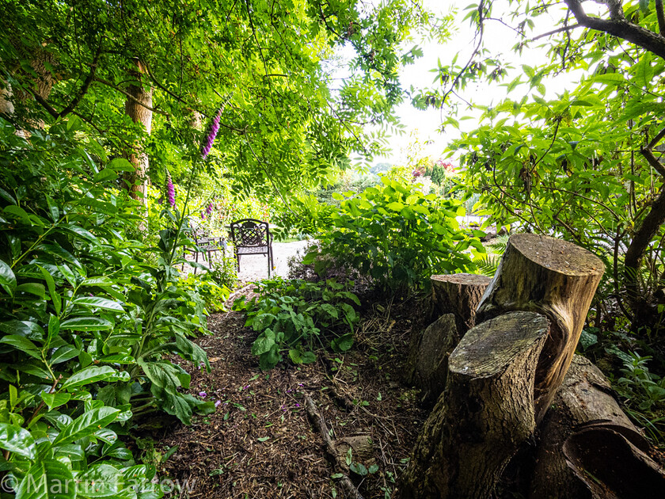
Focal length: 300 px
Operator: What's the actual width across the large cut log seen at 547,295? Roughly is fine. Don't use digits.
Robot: thirty-seven centimetres
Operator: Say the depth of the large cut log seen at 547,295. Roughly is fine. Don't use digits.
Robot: ninety-six centimetres
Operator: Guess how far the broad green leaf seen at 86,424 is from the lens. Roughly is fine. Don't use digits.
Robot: fifty-seven centimetres
